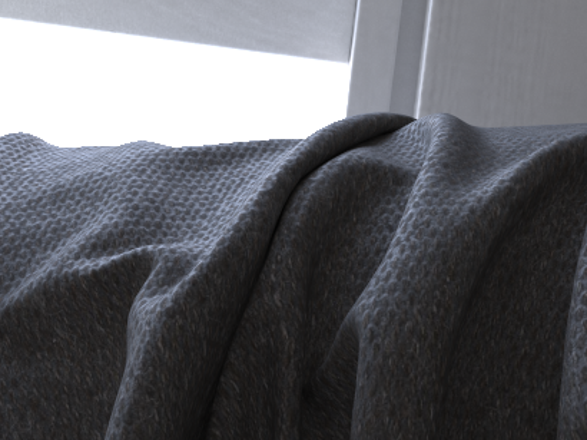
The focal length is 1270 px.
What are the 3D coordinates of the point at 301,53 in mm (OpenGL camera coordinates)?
(8, 153, -1184)

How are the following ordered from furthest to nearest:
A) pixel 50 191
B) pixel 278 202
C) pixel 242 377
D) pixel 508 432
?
pixel 50 191, pixel 278 202, pixel 242 377, pixel 508 432

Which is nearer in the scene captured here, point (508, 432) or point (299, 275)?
point (508, 432)

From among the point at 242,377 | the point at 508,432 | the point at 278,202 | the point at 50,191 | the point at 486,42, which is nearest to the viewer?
the point at 508,432

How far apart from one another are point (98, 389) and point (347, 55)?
0.70 m

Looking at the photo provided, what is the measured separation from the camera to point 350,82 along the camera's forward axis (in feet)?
3.71

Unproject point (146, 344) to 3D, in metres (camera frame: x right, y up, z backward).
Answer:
(-0.06, -0.05, -0.49)

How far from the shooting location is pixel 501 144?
62 cm

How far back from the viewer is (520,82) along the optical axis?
110cm

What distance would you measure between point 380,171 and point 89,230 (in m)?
0.14

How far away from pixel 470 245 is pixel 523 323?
38 mm

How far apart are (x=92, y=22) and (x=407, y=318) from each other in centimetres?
78

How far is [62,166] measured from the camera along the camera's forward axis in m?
0.68

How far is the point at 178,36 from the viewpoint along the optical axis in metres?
1.18

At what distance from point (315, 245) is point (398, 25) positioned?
622 mm

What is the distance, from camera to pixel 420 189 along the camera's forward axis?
21.0 inches

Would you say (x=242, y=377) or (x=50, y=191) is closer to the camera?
(x=242, y=377)

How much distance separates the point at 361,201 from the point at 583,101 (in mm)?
578

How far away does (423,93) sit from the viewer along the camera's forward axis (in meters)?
1.10

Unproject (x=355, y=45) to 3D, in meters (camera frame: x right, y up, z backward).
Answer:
(0.06, 0.15, -1.13)

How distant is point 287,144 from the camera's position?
0.69 m

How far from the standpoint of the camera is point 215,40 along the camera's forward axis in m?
1.18
